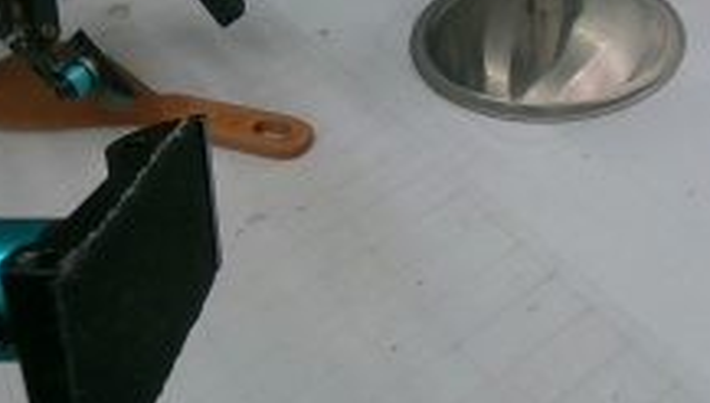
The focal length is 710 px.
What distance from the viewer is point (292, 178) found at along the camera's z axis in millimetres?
336

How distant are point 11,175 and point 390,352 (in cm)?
22.7

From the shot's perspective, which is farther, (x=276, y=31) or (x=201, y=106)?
(x=276, y=31)

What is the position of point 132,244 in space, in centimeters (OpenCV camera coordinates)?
(-2.4, 0.4, 8.0)

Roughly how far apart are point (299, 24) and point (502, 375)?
25.8 cm

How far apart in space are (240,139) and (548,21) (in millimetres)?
170

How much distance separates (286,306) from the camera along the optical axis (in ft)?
0.938

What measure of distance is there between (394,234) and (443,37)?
0.436 ft

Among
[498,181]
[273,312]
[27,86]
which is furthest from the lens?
[27,86]

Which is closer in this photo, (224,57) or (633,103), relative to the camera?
(633,103)

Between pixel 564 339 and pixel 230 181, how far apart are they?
169 mm

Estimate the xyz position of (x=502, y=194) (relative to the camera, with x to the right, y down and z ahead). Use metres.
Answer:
(0.064, -0.003, 0.305)

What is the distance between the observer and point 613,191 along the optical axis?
0.966 feet

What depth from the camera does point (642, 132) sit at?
31.5cm

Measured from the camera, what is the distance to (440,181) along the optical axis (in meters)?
0.316

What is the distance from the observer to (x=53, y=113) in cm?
39.4

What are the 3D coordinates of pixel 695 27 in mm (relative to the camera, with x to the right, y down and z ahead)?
(182, -92, 360)

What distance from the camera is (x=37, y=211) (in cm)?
35.0

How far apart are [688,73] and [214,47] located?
266 millimetres

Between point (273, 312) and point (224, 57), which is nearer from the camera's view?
point (273, 312)

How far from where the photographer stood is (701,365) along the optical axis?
23.7 centimetres

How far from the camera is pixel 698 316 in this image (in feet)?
0.817

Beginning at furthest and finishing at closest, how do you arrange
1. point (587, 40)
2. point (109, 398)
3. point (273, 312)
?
point (587, 40) → point (273, 312) → point (109, 398)
